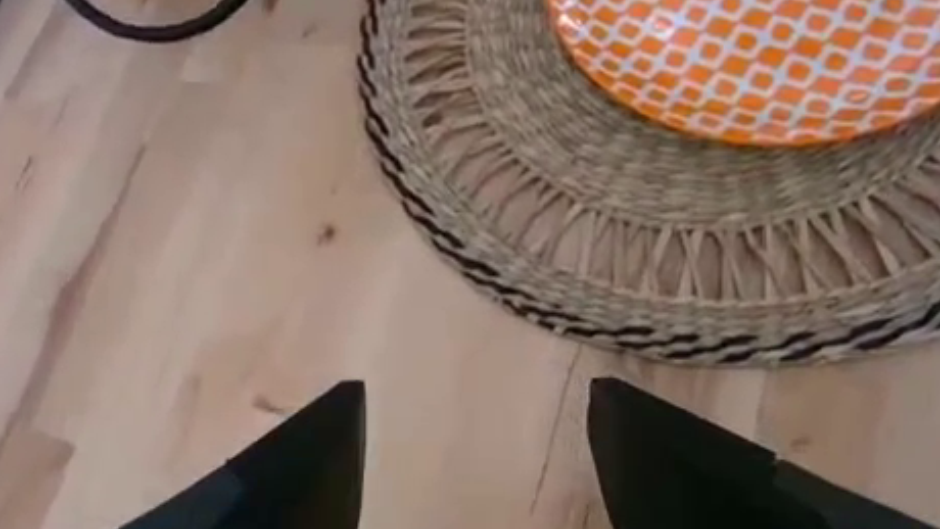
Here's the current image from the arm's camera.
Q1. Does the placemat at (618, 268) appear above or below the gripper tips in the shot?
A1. The placemat at (618, 268) appears above the gripper tips in the shot.

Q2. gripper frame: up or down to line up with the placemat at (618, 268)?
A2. The gripper should go down.

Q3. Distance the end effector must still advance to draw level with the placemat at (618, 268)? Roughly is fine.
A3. About 196 mm along the axis.

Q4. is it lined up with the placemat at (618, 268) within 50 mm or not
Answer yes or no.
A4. no

